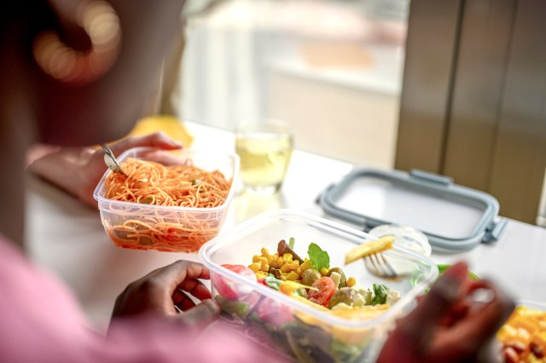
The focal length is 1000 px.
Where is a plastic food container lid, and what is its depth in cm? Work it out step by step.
Pixel: (416, 206)
Edges: (326, 191), (505, 223)
Apparent span = √((505 - 326)² + (223 - 191)²) = 182 px
Physical span ≈ 20.3 cm
Distance = focal length × physical span / apparent span = 1000 × 20.3 / 182 = 111.5 cm
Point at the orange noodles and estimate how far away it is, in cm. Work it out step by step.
Pixel: (166, 195)
Edges: (112, 210), (224, 202)
Apparent span = √((224 - 112)² + (210 - 202)²) = 112 px
Physical span ≈ 11.4 cm
Distance = focal length × physical span / apparent span = 1000 × 11.4 / 112 = 101.8 cm
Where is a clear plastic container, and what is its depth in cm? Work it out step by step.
Pixel: (170, 216)
Edges: (107, 231), (236, 178)
Apparent span = √((236 - 107)² + (231 - 178)²) = 139 px
Physical span ≈ 14.0 cm
Distance = focal length × physical span / apparent span = 1000 × 14.0 / 139 = 100.7 cm
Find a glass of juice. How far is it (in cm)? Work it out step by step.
Pixel: (264, 153)
Edges: (262, 192), (265, 119)
Apparent span = √((265 - 262)² + (192 - 119)²) = 73 px
Physical span ≈ 8.3 cm
Distance = focal length × physical span / apparent span = 1000 × 8.3 / 73 = 113.7 cm
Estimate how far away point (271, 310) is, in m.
0.856
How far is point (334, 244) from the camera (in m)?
0.959
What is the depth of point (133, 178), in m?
1.027
